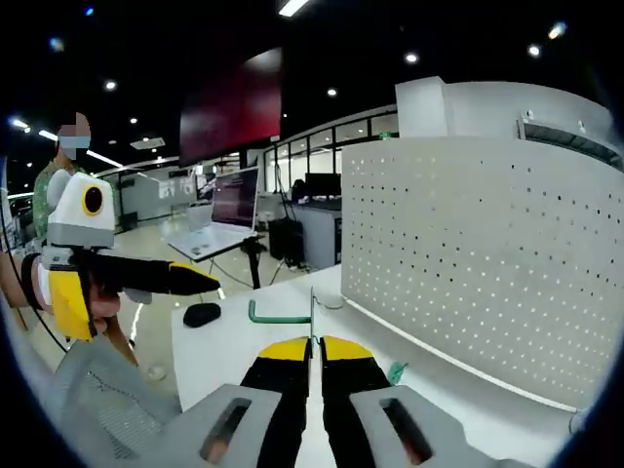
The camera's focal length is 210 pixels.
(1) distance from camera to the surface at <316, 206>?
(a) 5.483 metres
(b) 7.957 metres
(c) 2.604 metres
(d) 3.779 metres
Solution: (c) 2.604 metres
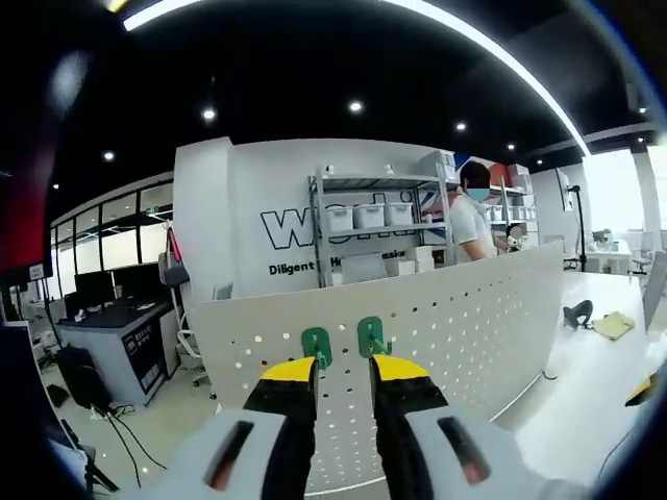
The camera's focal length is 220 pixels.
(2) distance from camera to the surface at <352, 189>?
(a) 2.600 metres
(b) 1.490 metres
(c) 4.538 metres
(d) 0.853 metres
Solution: (a) 2.600 metres
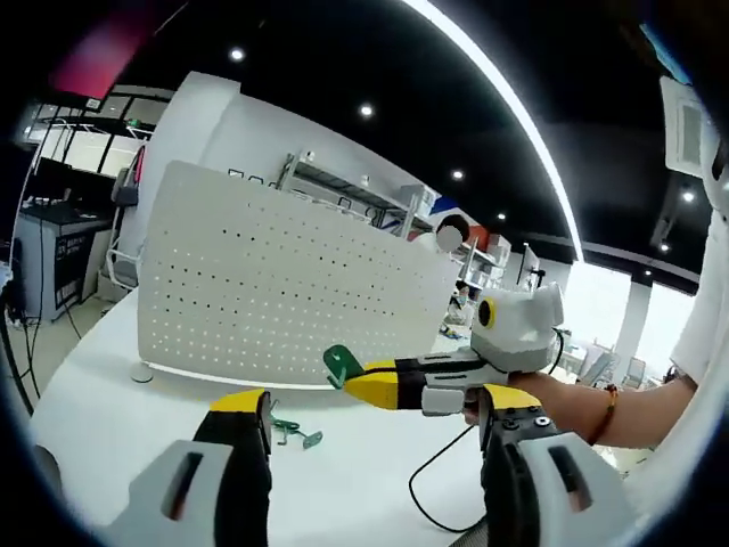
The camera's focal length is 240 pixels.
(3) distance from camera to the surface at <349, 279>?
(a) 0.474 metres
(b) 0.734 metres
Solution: (a) 0.474 metres
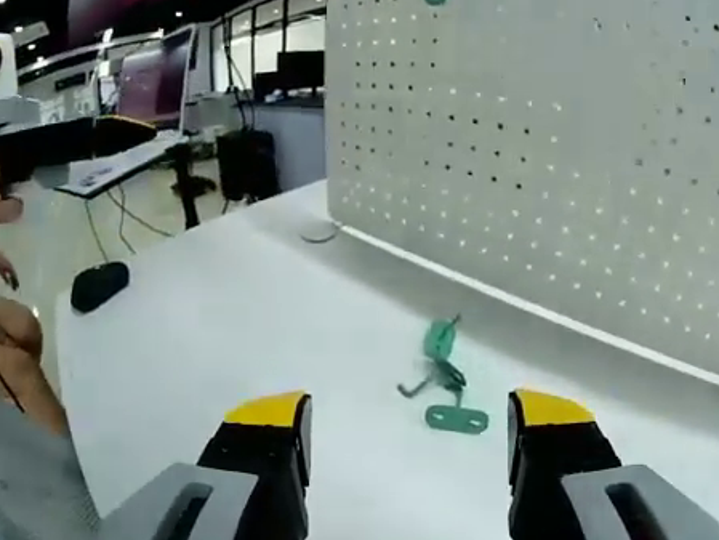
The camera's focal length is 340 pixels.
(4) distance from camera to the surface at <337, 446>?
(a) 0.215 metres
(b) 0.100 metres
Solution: (a) 0.215 metres
